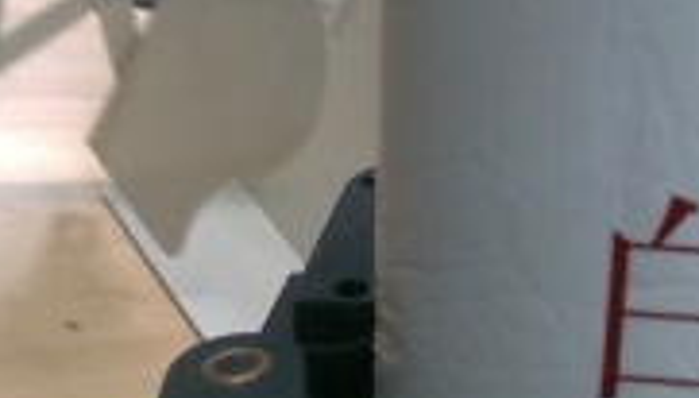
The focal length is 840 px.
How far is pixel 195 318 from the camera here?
0.373m

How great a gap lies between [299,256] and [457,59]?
1.281 feet

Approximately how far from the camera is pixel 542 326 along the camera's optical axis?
0.060 m

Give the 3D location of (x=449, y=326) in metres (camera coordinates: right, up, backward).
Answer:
(0.008, -0.010, -0.063)

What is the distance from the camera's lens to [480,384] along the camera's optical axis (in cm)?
6.3

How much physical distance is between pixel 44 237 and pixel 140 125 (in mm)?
60

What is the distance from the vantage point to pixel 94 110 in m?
0.457

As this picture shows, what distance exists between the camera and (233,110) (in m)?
0.331

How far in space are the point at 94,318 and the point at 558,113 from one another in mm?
317

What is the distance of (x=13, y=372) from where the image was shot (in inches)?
12.25

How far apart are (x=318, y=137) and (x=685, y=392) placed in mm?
375

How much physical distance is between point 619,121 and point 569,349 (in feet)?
0.056

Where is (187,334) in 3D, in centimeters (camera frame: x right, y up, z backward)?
(-6.5, -5.6, -36.6)

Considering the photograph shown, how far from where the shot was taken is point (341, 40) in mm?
413

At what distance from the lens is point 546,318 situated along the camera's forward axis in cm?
6.0

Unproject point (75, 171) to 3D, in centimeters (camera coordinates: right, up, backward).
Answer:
(-12.3, 1.3, -41.1)

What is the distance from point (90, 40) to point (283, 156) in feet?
0.776

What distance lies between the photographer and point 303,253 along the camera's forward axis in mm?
445
